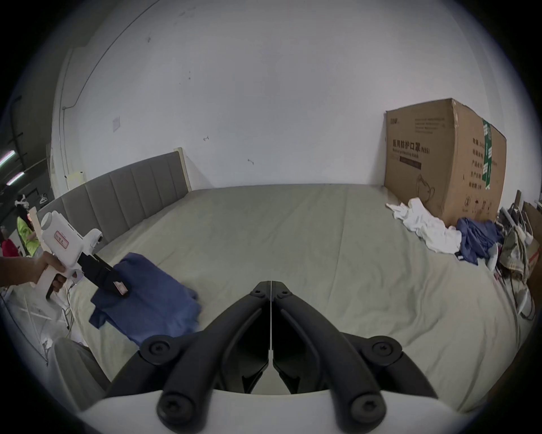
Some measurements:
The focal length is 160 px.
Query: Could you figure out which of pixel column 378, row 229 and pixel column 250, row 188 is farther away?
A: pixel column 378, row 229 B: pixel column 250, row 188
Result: B
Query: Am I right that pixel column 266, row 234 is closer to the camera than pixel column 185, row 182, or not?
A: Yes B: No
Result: A
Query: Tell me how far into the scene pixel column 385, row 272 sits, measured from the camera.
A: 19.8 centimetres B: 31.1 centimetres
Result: B
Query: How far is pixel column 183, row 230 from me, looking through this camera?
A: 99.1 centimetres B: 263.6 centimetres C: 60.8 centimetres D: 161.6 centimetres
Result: C
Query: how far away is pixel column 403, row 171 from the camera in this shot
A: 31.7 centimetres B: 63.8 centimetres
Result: B
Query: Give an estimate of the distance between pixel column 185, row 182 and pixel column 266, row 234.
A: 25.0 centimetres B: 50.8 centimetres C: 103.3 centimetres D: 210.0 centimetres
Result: C
